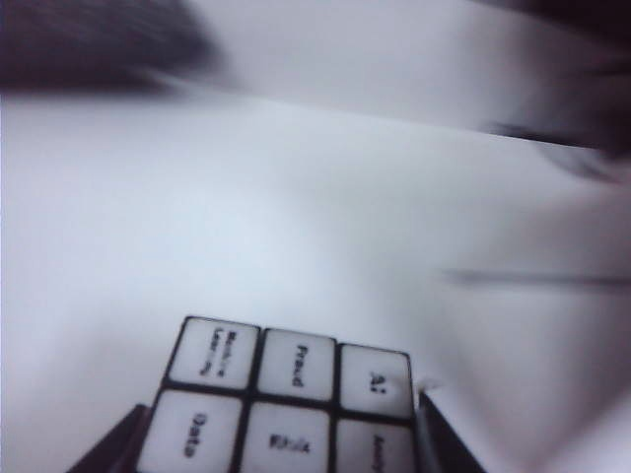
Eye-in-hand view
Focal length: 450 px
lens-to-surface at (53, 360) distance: 0.14 m.
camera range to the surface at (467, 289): 0.23 m.
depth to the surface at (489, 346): 0.21 m.
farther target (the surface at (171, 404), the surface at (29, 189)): The surface at (29, 189).
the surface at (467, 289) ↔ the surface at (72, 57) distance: 0.24 m.
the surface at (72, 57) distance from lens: 0.24 m.
